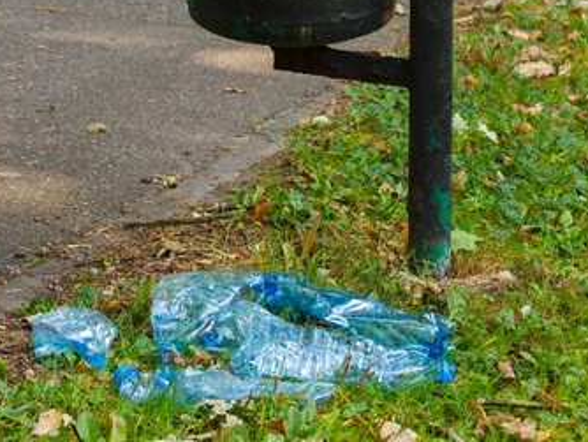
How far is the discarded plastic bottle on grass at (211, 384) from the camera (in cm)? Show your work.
Endpoints: (114, 382), (334, 392)
Actual size ~ 40.0 cm
Size in pixels = sqrt((334 - 114)**2 + (392 - 382)**2) = 220 px
Focal length ~ 3200 px
Distance from the camera = focal length * actual size / size in pixels = 3200 * 40.0 / 220 = 581.8 cm
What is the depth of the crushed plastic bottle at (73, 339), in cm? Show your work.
Endpoints: (28, 320), (116, 337)
Actual size ~ 17.0 cm
Size in pixels = sqrt((116 - 28)**2 + (337 - 320)**2) = 90 px
Distance from the camera = focal length * actual size / size in pixels = 3200 * 17.0 / 90 = 604.4 cm
